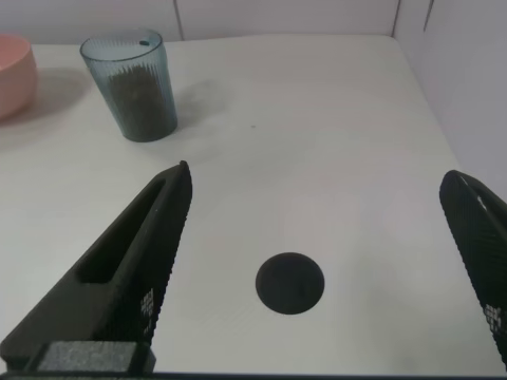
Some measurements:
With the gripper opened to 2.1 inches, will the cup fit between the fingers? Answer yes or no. No.
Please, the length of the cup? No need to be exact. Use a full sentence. From one end to the other, the cup is roughly 5 inches.
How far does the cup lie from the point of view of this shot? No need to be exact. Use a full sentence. The camera is separated from the cup by 14 inches.
